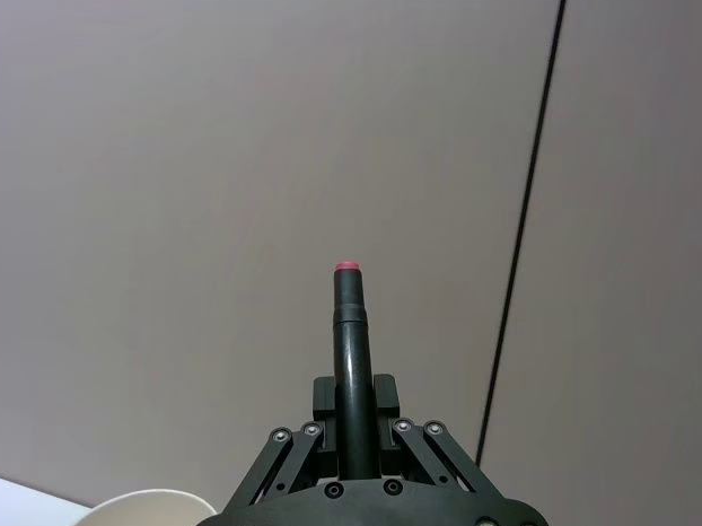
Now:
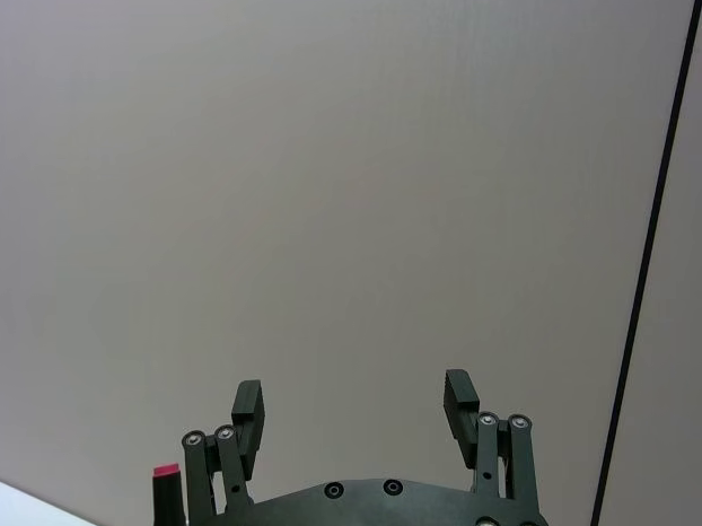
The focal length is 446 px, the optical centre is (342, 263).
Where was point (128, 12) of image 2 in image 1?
[55, 11]
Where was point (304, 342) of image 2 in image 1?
[238, 324]
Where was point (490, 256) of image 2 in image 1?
[394, 247]
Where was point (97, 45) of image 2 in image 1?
[25, 42]
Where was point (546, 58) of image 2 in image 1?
[437, 75]
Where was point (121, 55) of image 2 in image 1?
[51, 54]
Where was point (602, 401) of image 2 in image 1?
[484, 366]
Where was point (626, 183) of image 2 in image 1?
[502, 185]
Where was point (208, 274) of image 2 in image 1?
[148, 265]
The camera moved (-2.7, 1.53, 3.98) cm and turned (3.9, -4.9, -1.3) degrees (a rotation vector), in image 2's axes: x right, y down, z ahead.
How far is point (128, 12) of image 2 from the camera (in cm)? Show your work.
In image 1: (55, 11)
Lens distortion: small
With the camera's turn undone = (55, 11) rotated by (-3.9, 4.9, 1.3) degrees = (120, 55)
Disparity in y = 55 - 12 = 43 px
Pixels from centre = 55 - 263 = -208 px
Depth = (focal length × move down - pixels from centre × move ahead) / disparity = (446 × 1.53 - (-208) × 3.98) / 43 = (682.38 - (-827.84)) / 43 = 1510.22 / 43 = 35.1 cm
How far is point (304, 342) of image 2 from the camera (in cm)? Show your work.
In image 1: (238, 324)
Lens distortion: small
With the camera's turn undone = (238, 324) rotated by (-3.9, 4.9, 1.3) degrees = (275, 352)
Disparity in x = 275 - 304 = -29 px
Pixels from centre = 275 - 342 = -67 px
Depth = (focal length × move right - pixels from centre × move ahead) / disparity = (446 × (-2.7) - (-67) × 3.98) / (-29) = (-1204.2 - (-266.66)) / (-29) = -937.54 / (-29) = 32.3 cm
